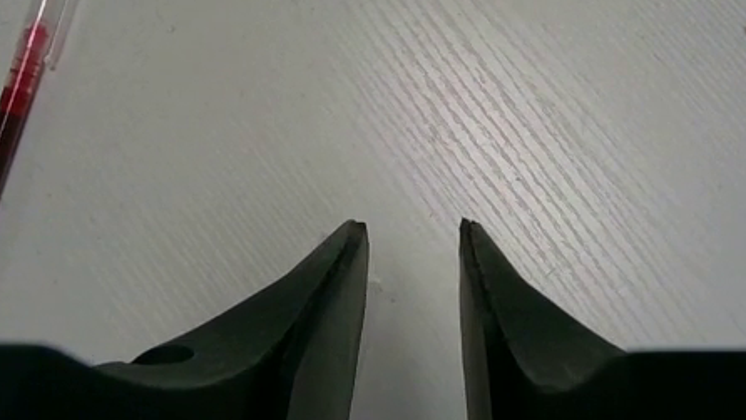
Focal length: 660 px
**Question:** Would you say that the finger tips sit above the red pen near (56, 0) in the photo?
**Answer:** No

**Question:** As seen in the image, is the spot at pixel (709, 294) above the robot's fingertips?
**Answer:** No

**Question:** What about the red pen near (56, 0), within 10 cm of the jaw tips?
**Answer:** No

